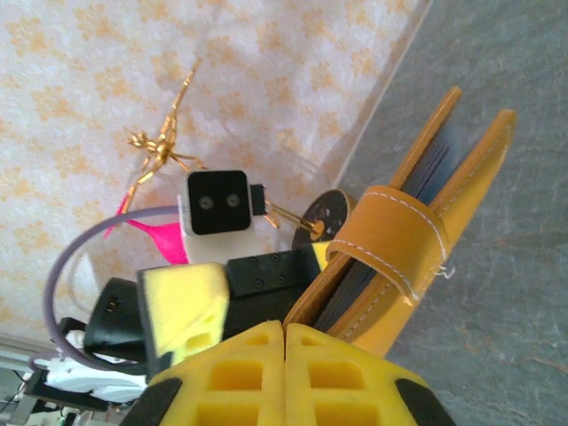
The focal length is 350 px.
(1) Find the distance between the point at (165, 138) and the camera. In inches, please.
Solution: 17.8 in or so.
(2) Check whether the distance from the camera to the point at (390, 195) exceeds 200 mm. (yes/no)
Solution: No
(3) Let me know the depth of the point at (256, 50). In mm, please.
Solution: Approximately 624 mm.
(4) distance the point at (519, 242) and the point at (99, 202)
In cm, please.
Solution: About 60.3 cm, straight-line.
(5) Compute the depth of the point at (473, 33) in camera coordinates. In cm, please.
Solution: The point at (473, 33) sits about 48.9 cm away.
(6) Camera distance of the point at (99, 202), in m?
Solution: Looks like 0.592 m.
